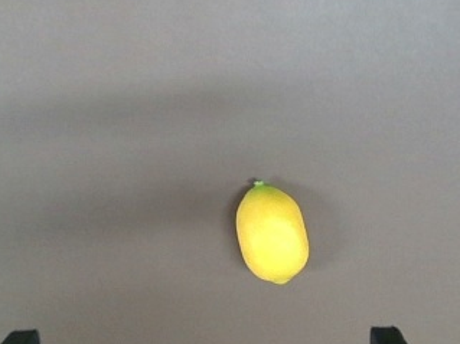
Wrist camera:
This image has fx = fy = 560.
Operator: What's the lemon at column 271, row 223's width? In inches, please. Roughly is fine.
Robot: Maybe 2in.
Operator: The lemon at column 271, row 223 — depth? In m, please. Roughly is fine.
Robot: Looks like 0.46m.
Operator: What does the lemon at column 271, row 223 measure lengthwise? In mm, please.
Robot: That's around 88mm.
